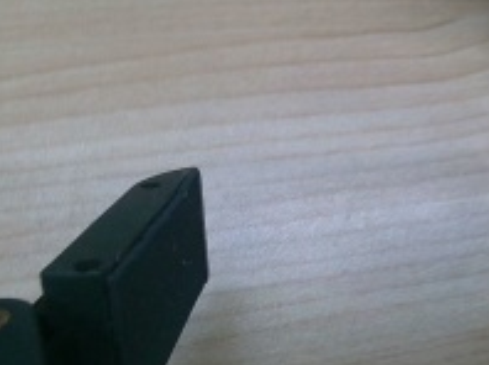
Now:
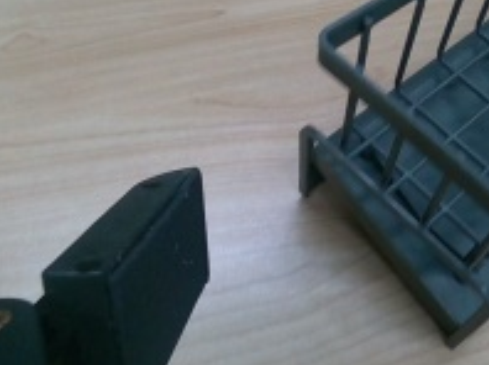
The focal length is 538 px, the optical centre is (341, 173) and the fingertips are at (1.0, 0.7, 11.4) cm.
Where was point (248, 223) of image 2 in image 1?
out of view
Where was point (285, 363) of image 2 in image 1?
[419, 136]
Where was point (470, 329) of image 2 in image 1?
out of view
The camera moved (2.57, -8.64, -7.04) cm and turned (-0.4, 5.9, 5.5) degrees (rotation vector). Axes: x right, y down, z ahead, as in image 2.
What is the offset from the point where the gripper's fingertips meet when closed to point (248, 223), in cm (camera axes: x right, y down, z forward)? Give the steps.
In image 1: out of view, so can't triangulate
Depth ≈ 23.4 cm
Right of the camera = (x − centre x) × depth ÷ focal length = (248 − 341) × 23.4 ÷ 538 = -4.0 cm
Down from the camera = (y − centre y) × depth ÷ focal length = (223 − 173) × 23.4 ÷ 538 = 2.2 cm
From the fingertips = (right, down, depth) − fingertips = (-4.0, 2.2, 23.4) − (1.0, 0.7, 11.4) = (-5.0, 1.5, 12.0) cm
Would the fingertips close on that exact spot? no
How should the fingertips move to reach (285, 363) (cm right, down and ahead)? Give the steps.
In image 1: (419, 136)
Lens distortion: small
Corrected for the turn = (419, 136) rotated by (0.4, -5.9, -5.5) degrees = (359, 128)
Shift in y = 128 − 363 = -235 px
Pixels from centre = 128 − 173 = -45 px
Depth = (focal length × move down − pixels from centre × move ahead) ÷ shift = (538 × (-8.64) − (-45) × (-7.04)) ÷ (-235) = (-4648.32 − 316.8) ÷ (-235) = -4965.12 ÷ (-235) = 21.1 cm
Right of the camera = (x − centre x) × depth ÷ focal length = (285 − 341) × 21.1 ÷ 538 = -2.2 cm
Down from the camera = (y − centre y) × depth ÷ focal length = (363 − 173) × 21.1 ÷ 538 = 7.5 cm
From the fingertips = (right, down, depth) − fingertips = (-2.2, 7.5, 21.1) − (1.0, 0.7, 11.4) = (-3.2, 6.8, 9.7) cm
Would the fingertips close on that exact spot? no
